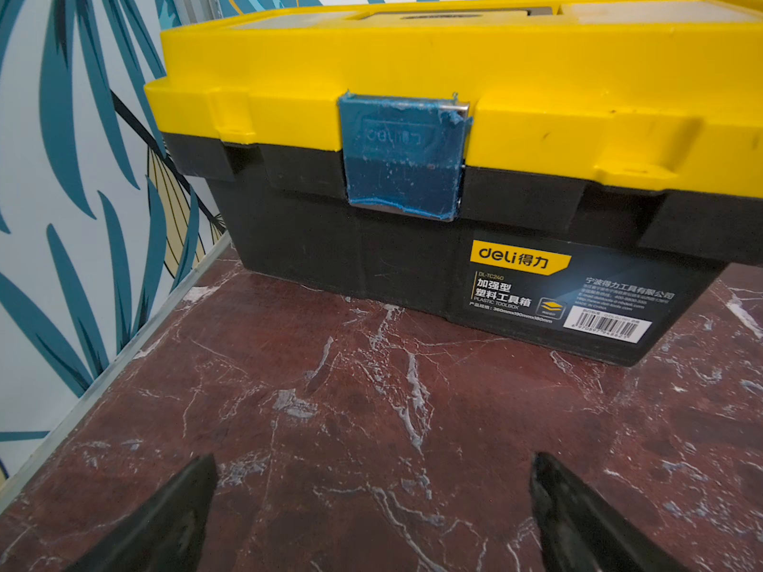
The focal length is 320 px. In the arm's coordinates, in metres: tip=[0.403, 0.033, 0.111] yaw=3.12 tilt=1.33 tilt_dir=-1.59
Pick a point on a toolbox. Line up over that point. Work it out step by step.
Toolbox: at (519, 169)
Going straight down, the gripper lands at: (373, 555)
Offset right in the image ≈ 0.069 m
Offset up in the image ≈ 0.107 m
Image right, in the arm's axes = (cos(yaw), sin(yaw)) = (cos(3.12), sin(3.12)) = (-1.000, 0.022)
Image up, in the arm's axes = (-sin(yaw), cos(yaw)) = (-0.022, -1.000)
Move = offset right * image right + offset up * image up = 0.069 * (-1.000, 0.022) + 0.107 * (-0.022, -1.000) = (-0.071, -0.105) m
New position = tip + move = (0.403, 0.033) + (-0.071, -0.105) = (0.332, -0.072) m
Length of the move = sqrt((-0.071)^2 + (-0.105)^2) = 0.127 m
Lined up before the move (within 0.02 m)? 0.127 >= 0.02, so no
